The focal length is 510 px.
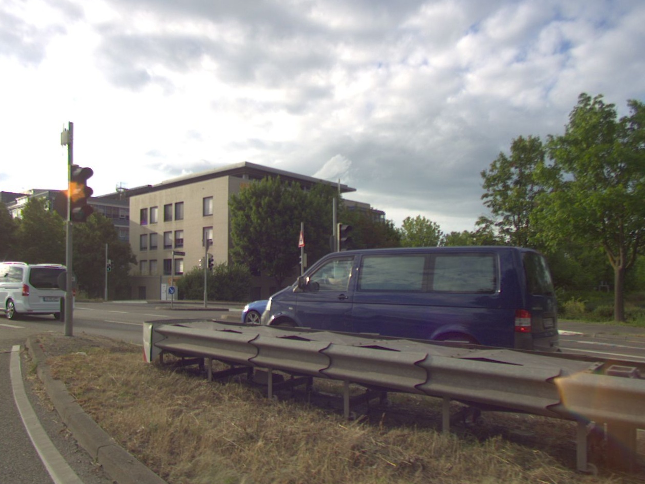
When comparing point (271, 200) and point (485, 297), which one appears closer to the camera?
point (485, 297)

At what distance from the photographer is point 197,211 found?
59.3 m

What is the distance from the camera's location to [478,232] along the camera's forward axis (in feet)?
139

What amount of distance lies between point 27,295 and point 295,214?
117 ft

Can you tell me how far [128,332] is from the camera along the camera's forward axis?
43.8 feet

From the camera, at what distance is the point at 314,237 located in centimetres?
5045

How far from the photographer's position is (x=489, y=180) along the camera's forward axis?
40622 mm

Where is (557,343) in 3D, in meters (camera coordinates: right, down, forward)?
(2.76, 1.18, 6.46)

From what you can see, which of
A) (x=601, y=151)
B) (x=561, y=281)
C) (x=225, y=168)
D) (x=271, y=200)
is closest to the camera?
(x=561, y=281)

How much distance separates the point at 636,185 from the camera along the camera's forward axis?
25495mm

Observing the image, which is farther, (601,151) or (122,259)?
(122,259)

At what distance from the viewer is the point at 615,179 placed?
984 inches

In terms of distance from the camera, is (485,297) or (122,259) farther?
(122,259)

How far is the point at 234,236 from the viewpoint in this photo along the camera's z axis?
49271mm

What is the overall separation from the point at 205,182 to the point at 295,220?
21975 millimetres

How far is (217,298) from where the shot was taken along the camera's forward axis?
146 feet

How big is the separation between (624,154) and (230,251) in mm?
40403

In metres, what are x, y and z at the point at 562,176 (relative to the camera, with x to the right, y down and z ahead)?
(12.67, -3.35, 29.37)

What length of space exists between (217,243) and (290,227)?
31.0 ft

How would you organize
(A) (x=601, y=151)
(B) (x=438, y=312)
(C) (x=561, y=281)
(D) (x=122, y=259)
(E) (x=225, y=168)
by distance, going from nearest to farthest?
(C) (x=561, y=281)
(B) (x=438, y=312)
(A) (x=601, y=151)
(D) (x=122, y=259)
(E) (x=225, y=168)

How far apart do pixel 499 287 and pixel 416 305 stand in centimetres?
110

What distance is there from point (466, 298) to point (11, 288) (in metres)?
14.7

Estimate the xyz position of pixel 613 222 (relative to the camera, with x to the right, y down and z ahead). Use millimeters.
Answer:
(13294, -825, 25680)
